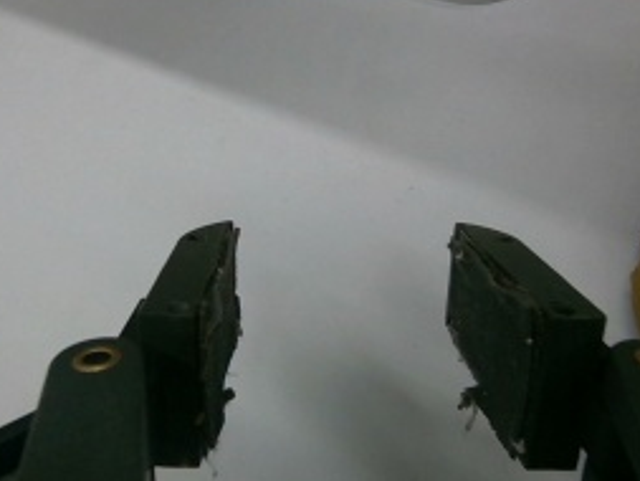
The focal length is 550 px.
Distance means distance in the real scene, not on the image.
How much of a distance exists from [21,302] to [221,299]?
0.09 m

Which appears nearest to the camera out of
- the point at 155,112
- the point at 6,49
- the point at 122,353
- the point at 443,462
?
the point at 122,353

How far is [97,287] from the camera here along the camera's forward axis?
0.15 metres

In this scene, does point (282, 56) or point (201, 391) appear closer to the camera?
point (201, 391)

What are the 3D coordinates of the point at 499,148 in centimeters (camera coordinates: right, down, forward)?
(5.2, -2.7, 16.2)

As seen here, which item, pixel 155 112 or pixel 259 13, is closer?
pixel 155 112

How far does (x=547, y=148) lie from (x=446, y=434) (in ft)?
0.29

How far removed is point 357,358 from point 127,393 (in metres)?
0.08

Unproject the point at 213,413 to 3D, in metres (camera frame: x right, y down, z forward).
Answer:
(-0.015, 0.024, 0.076)

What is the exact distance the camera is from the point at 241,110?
0.18 metres

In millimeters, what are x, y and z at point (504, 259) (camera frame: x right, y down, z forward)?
(28, 3, 85)

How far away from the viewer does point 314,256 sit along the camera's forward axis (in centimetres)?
14.6

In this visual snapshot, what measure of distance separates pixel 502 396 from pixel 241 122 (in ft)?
0.41

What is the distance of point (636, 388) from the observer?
0.205ft

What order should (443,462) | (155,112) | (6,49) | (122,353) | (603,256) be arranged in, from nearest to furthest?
(122,353)
(443,462)
(603,256)
(155,112)
(6,49)

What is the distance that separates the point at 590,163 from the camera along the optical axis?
0.515 ft

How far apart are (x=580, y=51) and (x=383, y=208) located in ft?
0.30

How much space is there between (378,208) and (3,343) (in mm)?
105

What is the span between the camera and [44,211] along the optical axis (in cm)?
16.1

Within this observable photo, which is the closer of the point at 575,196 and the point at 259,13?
the point at 575,196

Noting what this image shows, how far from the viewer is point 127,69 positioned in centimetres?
19.4

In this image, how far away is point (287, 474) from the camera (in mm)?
118

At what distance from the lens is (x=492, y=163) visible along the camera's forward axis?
16.0cm
